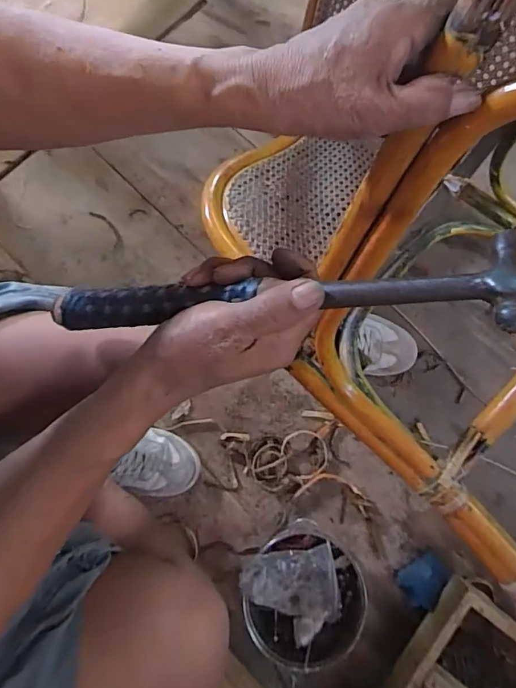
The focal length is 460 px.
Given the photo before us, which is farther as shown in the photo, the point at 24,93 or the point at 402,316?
the point at 402,316

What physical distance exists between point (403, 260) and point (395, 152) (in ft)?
1.299

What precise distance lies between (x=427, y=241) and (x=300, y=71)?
507 millimetres

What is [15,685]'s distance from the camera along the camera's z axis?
1.250 feet

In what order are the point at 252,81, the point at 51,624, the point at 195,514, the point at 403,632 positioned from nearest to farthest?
the point at 252,81 → the point at 51,624 → the point at 403,632 → the point at 195,514

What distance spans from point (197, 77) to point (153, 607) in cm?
43.0

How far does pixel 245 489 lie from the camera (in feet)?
2.523

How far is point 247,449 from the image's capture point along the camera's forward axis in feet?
2.527

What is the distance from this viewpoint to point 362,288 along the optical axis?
0.779 ft

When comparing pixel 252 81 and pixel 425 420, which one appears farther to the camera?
pixel 425 420

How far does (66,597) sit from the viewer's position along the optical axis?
0.412 meters

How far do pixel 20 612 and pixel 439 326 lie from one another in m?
0.661

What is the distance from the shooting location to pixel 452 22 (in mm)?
201

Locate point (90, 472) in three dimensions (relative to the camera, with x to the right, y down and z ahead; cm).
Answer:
(-9.5, 7.3, 28.5)

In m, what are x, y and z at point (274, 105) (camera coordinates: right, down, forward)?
(0.009, -0.129, 0.233)

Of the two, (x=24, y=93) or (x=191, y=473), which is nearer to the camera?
(x=24, y=93)

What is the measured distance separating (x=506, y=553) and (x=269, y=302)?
404 millimetres

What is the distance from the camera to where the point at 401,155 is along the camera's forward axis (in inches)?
10.51

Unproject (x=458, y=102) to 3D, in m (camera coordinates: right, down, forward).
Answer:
(0.104, -0.125, 0.216)

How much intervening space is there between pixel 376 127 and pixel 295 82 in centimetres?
4.8

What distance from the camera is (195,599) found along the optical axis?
45.0 cm

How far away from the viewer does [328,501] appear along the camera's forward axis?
2.441ft

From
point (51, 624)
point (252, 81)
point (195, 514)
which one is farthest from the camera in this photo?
point (195, 514)
